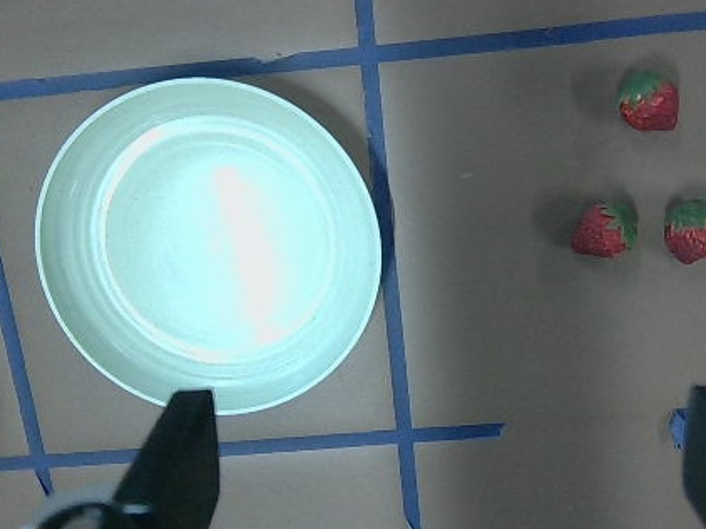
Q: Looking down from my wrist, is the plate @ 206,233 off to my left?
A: yes
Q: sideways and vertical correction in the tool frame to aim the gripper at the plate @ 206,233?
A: 5.0 inches left, then 1.2 inches down
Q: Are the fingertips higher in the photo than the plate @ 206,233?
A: no
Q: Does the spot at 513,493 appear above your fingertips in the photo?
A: no
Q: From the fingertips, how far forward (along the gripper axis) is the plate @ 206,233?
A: 11.5 inches
